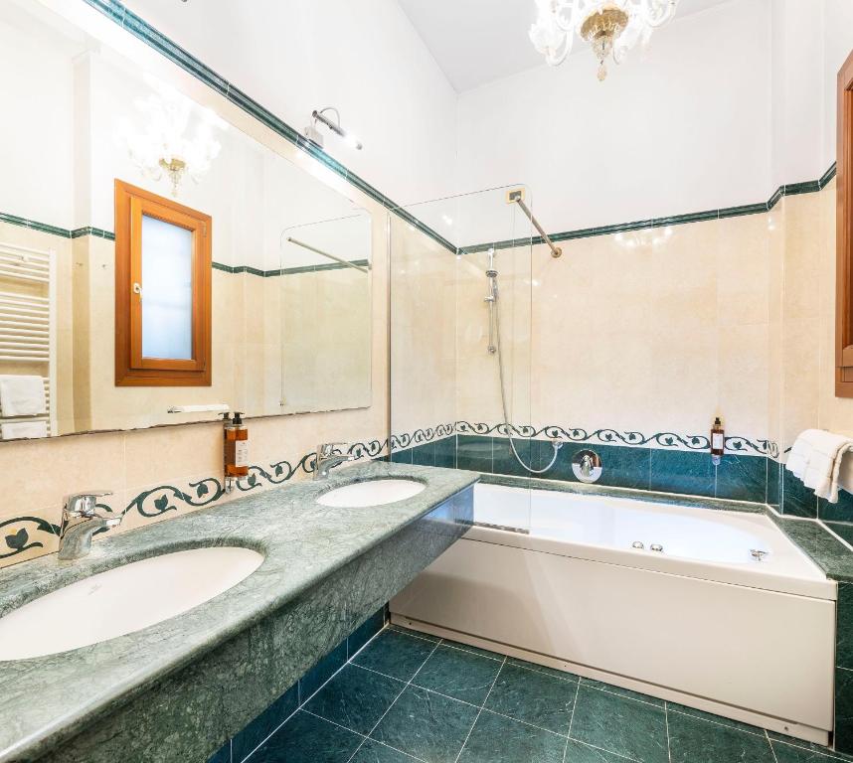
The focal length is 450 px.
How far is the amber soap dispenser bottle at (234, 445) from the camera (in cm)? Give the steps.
Endpoints: (235, 412), (235, 479)
Real size ≈ 20.1 cm
Apparent size = 479 - 412 = 67 px
Depth = focal length · real size / apparent size = 450 · 20.1 / 67 = 135.0 cm
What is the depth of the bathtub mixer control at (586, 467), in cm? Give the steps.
Endpoints: (587, 450), (587, 483)
Real size ≈ 19.7 cm
Apparent size = 483 - 450 = 33 px
Depth = focal length · real size / apparent size = 450 · 19.7 / 33 = 268.6 cm
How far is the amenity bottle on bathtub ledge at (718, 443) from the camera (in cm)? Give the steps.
Endpoints: (717, 416), (717, 465)
Real size ≈ 25.2 cm
Apparent size = 465 - 416 = 49 px
Depth = focal length · real size / apparent size = 450 · 25.2 / 49 = 231.4 cm
